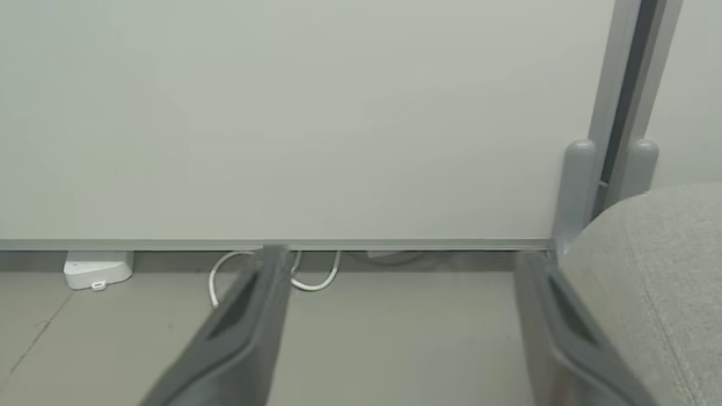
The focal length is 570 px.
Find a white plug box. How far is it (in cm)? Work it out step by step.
Location: (94, 269)
Edges: (64, 271), (131, 270)
Apparent span = sqrt((131 - 64)^2 + (271 - 270)^2) = 67 px
True span ≈ 9.5 cm
Distance from the camera = focal length * true span / apparent span = 570 * 9.5 / 67 = 80.8 cm
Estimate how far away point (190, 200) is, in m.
0.78
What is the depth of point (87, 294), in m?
0.85
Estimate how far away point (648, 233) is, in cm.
40.6
